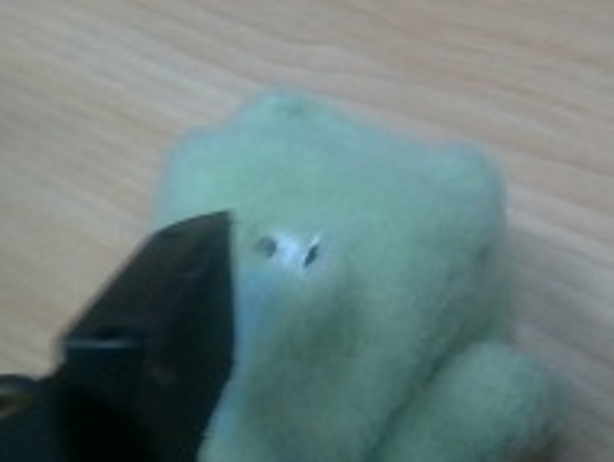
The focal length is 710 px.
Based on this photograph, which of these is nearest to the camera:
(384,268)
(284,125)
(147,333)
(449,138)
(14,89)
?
(147,333)

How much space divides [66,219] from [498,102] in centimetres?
12.3

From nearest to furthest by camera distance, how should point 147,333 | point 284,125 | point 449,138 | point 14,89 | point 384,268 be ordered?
point 147,333 < point 384,268 < point 284,125 < point 449,138 < point 14,89

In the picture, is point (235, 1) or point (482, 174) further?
point (235, 1)

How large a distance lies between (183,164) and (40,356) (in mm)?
72

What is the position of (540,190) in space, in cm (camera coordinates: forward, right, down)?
(17.7, 6.0, -1.0)

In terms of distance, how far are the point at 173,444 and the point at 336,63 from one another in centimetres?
15.9

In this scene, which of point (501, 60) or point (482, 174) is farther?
point (501, 60)

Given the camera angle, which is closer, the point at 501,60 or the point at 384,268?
the point at 384,268

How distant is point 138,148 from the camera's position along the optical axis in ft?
0.686

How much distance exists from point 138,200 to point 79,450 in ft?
0.440

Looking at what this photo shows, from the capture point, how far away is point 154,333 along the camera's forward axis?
6.9 cm

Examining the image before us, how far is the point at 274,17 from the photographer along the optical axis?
0.230m

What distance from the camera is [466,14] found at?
0.216 meters

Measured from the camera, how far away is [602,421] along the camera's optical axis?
143 mm

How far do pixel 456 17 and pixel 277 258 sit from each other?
12.7 centimetres

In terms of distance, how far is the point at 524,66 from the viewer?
0.200 meters

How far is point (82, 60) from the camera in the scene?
23.4 centimetres

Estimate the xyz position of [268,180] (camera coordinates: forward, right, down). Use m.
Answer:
(0.132, -0.007, -0.009)

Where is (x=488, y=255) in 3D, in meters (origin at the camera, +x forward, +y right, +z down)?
(0.130, 0.034, 0.005)

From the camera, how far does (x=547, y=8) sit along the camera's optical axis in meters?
0.212

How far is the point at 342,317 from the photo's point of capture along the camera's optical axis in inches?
4.65
